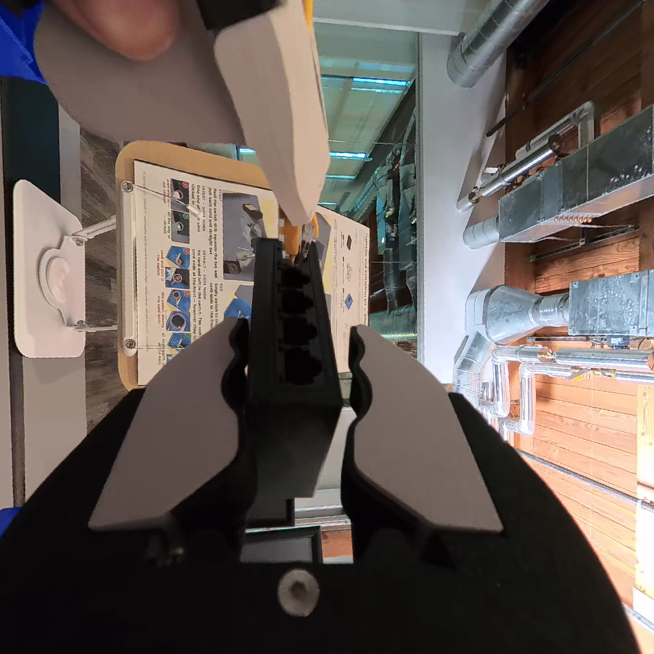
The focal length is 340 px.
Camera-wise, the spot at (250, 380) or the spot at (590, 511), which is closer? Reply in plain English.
Of the spot at (250, 380) and the spot at (590, 511), the camera is closer to the spot at (250, 380).
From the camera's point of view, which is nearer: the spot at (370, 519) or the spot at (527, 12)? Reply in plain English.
Comparing the spot at (370, 519) and the spot at (527, 12), the smaller distance from the camera belongs to the spot at (370, 519).
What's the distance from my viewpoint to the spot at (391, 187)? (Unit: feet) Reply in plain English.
From the viewpoint of this photo, the spot at (391, 187) is 15.1 feet away.
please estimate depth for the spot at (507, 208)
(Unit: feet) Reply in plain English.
The estimated depth of the spot at (507, 208) from the camera is 8.6 feet.
